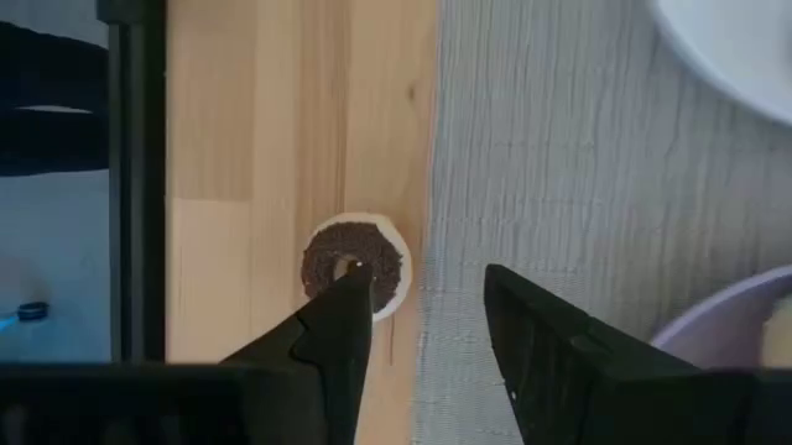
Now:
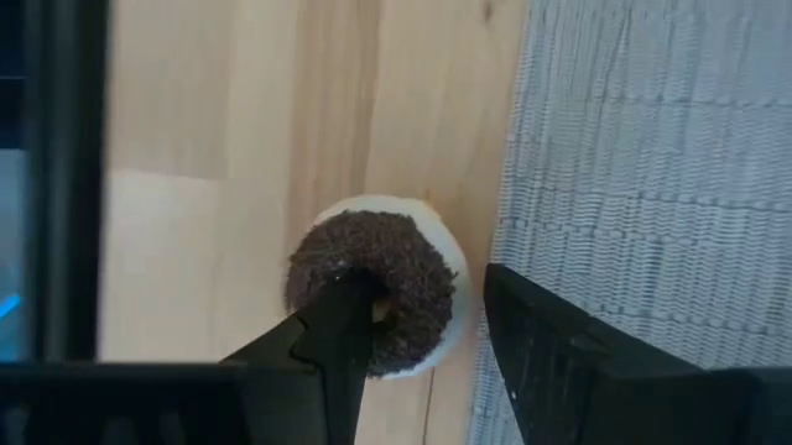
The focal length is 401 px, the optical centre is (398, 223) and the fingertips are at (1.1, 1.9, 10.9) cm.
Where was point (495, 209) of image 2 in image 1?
[423, 213]
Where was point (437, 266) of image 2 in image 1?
[391, 251]
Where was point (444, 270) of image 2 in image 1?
[395, 253]
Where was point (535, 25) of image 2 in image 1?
[438, 101]
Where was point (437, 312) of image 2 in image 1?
[392, 277]
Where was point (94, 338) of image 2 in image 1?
[164, 327]
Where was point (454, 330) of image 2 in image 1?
[403, 288]
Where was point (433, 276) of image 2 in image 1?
[389, 256]
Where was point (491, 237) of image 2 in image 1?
[422, 229]
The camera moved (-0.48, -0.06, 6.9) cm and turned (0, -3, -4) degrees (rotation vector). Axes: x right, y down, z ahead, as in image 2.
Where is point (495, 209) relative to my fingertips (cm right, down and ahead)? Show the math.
In image 1: (423, 213)
Lens distortion: small
With the camera's turn undone = (423, 213) rotated by (0, 3, 4) degrees = (445, 215)
Parallax in x = 445 - 495 = -50 px
Pixels from centre = 445 - 398 = 47 px
Depth = (focal length * move right - pixels from centre * move ahead) / parallax = (401 * (-0.48) - 47 * 6.9) / (-50) = (-192.48 - 324.3) / (-50) = -516.78 / (-50) = 10.3 cm
Right of the camera = (x - centre x) * depth / focal length = (495 - 398) * 10.3 / 401 = 2.5 cm
Down from the camera = (y - centre y) * depth / focal length = (209 - 223) * 10.3 / 401 = -0.4 cm
From the fingertips = (right, down, depth) - fingertips = (2.5, -0.4, 10.3) - (1.1, 1.9, 10.9) = (1.4, -2.3, -0.6) cm
Would the fingertips close on that exact spot? no
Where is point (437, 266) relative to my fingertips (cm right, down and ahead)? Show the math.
In image 1: (391, 251)
Lens distortion: small
With the camera's turn undone = (391, 251) rotated by (0, 3, 4) degrees = (410, 251)
Parallax in x = 410 - 437 = -27 px
Pixels from centre = 410 - 398 = 12 px
Depth = (focal length * move right - pixels from centre * move ahead) / parallax = (401 * (-0.48) - 12 * 6.9) / (-27) = (-192.48 - 82.8) / (-27) = -275.28 / (-27) = 10.2 cm
Right of the camera = (x - centre x) * depth / focal length = (437 - 398) * 10.2 / 401 = 1.0 cm
Down from the camera = (y - centre y) * depth / focal length = (266 - 223) * 10.2 / 401 = 1.1 cm
From the fingertips = (right, down, depth) - fingertips = (1.0, 1.1, 10.2) - (1.1, 1.9, 10.9) = (-0.1, -0.8, -0.7) cm
Would the fingertips close on that exact spot? yes
